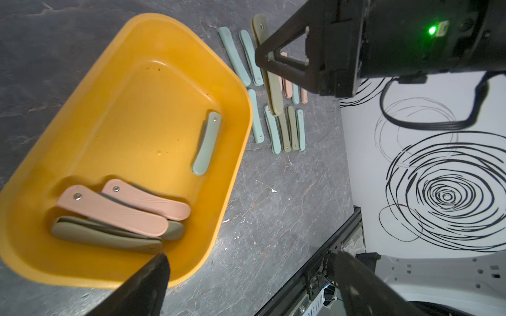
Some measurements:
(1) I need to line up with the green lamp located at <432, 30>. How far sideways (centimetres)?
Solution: right by 11.1
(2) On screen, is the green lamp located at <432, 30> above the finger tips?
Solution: yes
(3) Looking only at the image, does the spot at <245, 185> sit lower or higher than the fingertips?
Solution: higher
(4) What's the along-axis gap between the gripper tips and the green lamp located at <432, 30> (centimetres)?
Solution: 6.7
